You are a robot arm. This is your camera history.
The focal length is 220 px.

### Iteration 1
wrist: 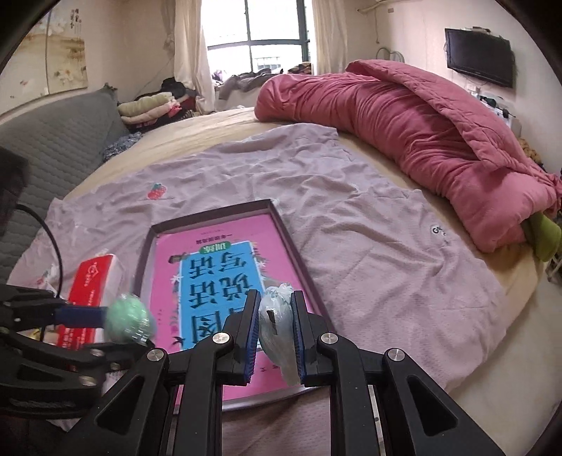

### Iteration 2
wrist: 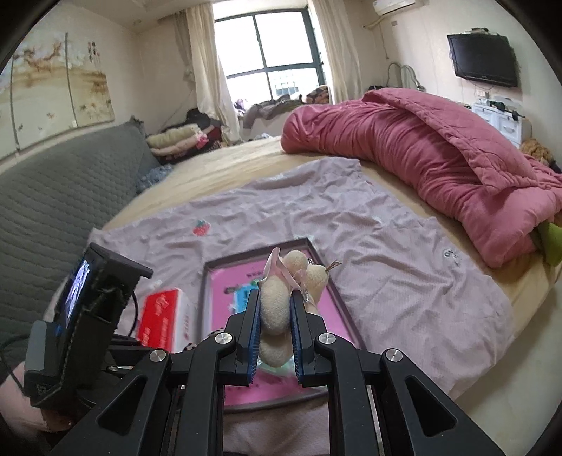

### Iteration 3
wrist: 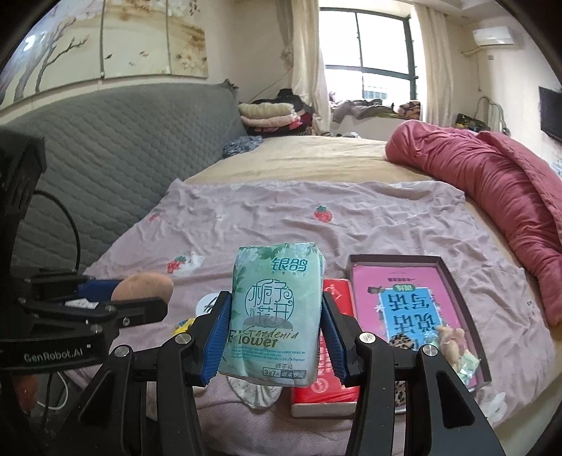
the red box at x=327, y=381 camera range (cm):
17.9
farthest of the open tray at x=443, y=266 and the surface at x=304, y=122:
surface at x=304, y=122
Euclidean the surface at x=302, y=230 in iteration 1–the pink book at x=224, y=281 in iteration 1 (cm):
13.7
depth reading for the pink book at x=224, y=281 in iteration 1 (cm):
28.0
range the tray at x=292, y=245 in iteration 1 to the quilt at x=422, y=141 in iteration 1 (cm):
40.4
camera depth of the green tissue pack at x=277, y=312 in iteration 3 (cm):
10.0
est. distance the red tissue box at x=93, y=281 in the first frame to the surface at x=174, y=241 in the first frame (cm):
16.9
